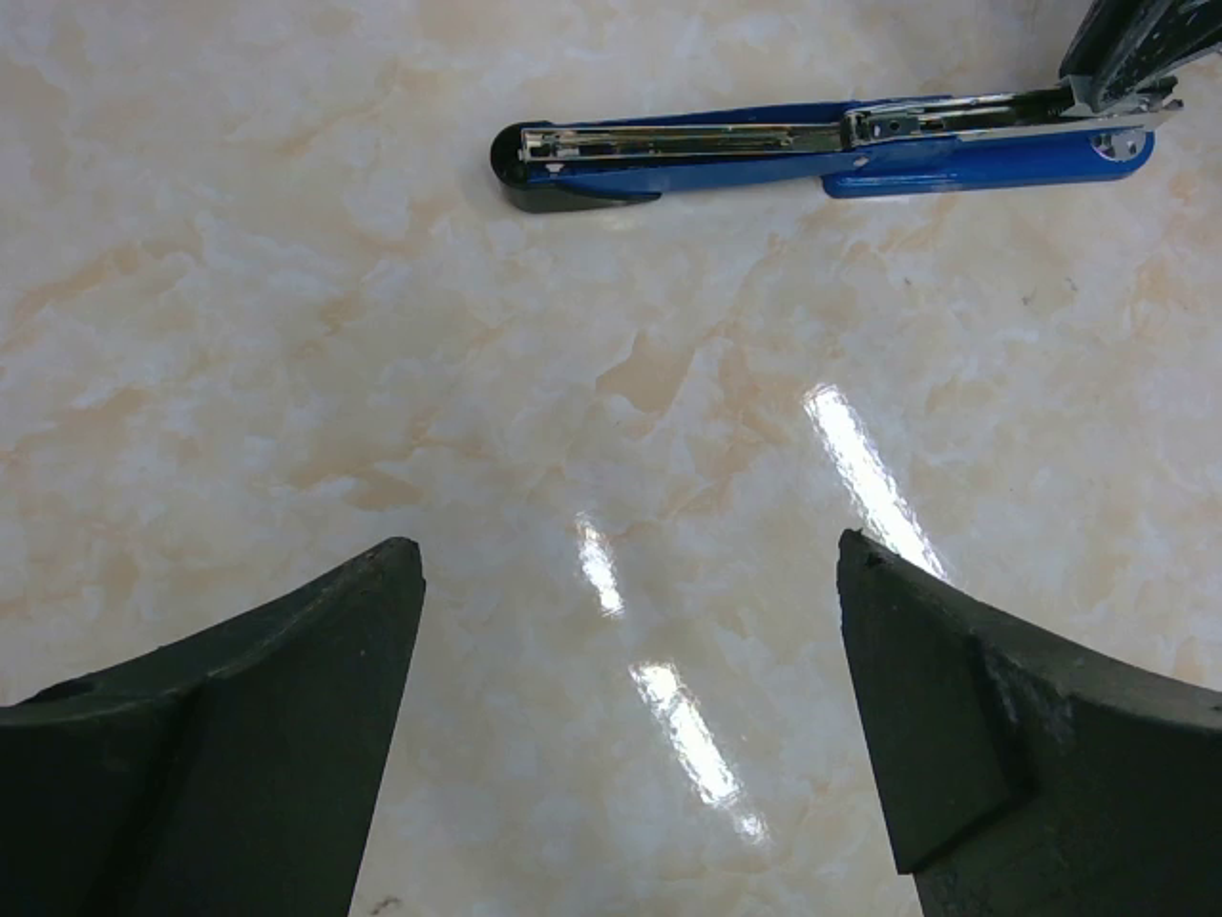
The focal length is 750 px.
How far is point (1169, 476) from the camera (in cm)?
31.7
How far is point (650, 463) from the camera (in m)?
0.296
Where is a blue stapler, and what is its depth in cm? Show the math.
Pixel: (1083, 128)
Opposite edges: (498, 133), (1175, 85)
Apparent size = sqrt((1175 - 498)**2 + (133 - 85)**2) = 679 px
Real size ~ 26.7 cm
Depth = focal length * real size / apparent size = 750 * 26.7 / 679 = 29.5 cm
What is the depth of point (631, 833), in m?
0.279
